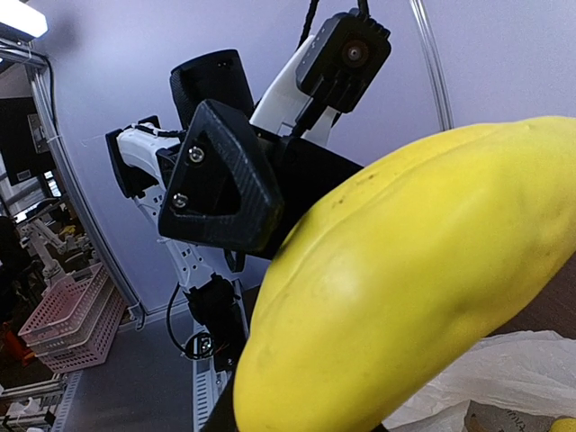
- Estimate the distance between the camera and point 472,92.
- 0.671 m.
- Distance, point 86,253 to point 497,409?
- 1.332 m.
- Which has more distance from the camera: point 333,175 or point 86,253?
- Point 86,253.
- Point 176,96 is it farther from camera than point 360,114? Write 1 for yes and 0 for no.
- 0
- what depth is point 497,409 at
- 0.269 m.
